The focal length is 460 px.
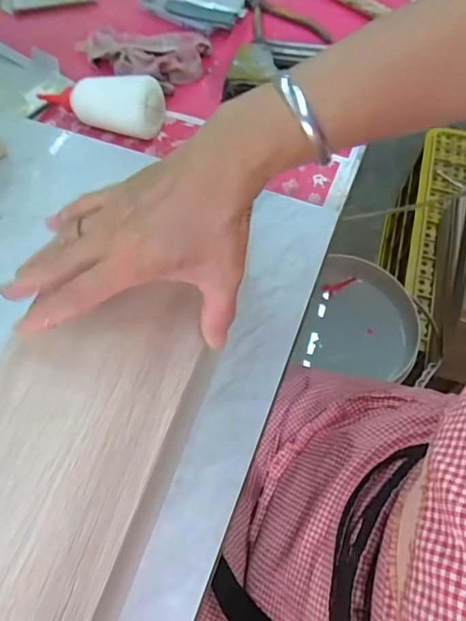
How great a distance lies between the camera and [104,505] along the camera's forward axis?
0.879 feet

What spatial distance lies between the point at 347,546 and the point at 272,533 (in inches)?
3.98

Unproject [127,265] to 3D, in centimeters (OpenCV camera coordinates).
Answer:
(-6.3, -2.7, 27.6)

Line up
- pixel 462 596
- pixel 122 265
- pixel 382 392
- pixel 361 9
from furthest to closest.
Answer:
pixel 361 9 → pixel 382 392 → pixel 122 265 → pixel 462 596

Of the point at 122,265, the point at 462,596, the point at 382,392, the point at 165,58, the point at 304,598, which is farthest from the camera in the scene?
the point at 165,58

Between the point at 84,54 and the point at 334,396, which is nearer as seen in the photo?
the point at 334,396

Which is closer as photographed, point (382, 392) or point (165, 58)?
point (382, 392)

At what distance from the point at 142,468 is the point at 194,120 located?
433 millimetres

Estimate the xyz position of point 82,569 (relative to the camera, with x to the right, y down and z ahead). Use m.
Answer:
(-0.082, 0.142, 0.254)

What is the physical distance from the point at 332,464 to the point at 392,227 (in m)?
0.944

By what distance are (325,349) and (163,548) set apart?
0.898 meters

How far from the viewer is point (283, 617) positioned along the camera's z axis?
13.69 inches

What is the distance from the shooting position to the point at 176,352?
0.312 meters

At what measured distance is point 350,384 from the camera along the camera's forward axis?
51.6cm

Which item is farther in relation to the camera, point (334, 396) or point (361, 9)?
point (361, 9)

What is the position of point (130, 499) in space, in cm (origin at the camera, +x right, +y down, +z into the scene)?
(-6.0, 11.0, 26.9)

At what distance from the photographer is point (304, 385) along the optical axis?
51.0cm

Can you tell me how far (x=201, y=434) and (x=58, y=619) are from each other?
0.530 feet

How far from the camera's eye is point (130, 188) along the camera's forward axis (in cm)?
28.8

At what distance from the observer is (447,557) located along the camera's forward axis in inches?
7.08

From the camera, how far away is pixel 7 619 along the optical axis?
0.794 feet

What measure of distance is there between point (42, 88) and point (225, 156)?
0.467m

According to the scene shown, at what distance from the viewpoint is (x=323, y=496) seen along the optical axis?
39.0 cm
